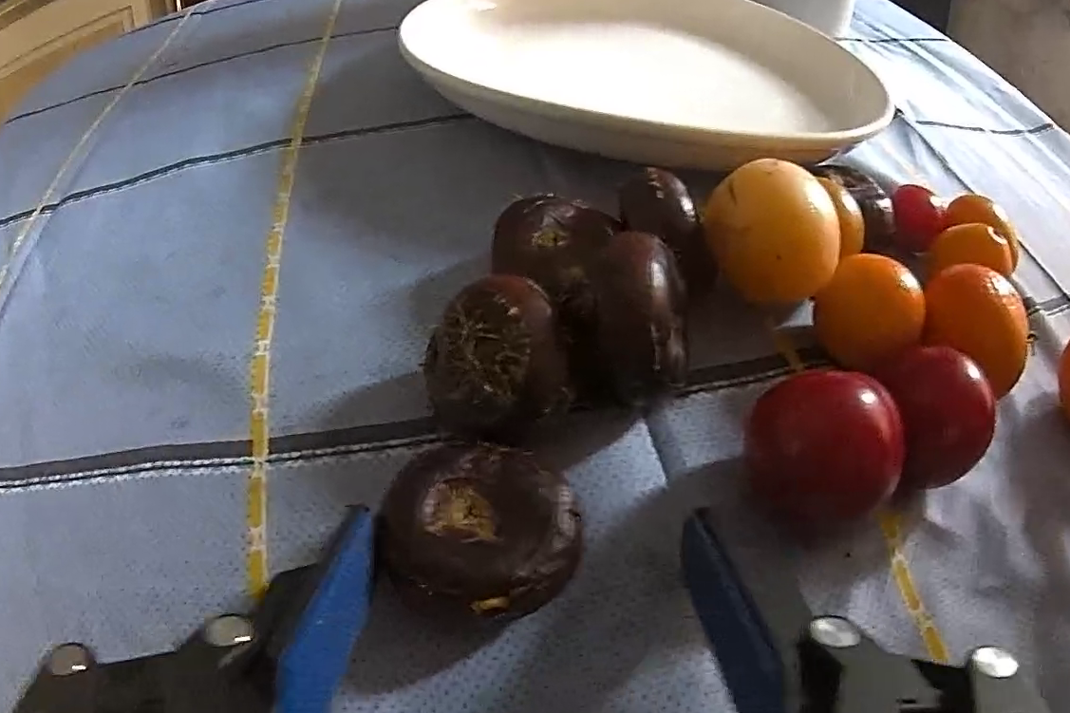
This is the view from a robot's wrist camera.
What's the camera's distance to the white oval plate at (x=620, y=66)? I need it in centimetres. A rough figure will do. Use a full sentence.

The white oval plate at (x=620, y=66) appears at a camera distance of 29 cm.

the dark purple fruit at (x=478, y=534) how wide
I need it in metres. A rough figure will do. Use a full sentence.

The real width of the dark purple fruit at (x=478, y=534) is roughly 0.04 m.

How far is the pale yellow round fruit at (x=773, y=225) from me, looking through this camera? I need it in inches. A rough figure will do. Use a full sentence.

The estimated depth of the pale yellow round fruit at (x=773, y=225) from the camera is 6 in.

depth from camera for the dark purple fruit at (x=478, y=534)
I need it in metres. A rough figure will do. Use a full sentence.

From the lens, the dark purple fruit at (x=478, y=534) is about 0.11 m away.

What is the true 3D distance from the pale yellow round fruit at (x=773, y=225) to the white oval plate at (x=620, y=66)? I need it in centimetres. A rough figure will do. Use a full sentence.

As the crow flies, the pale yellow round fruit at (x=773, y=225) to the white oval plate at (x=620, y=66) is 19 cm.

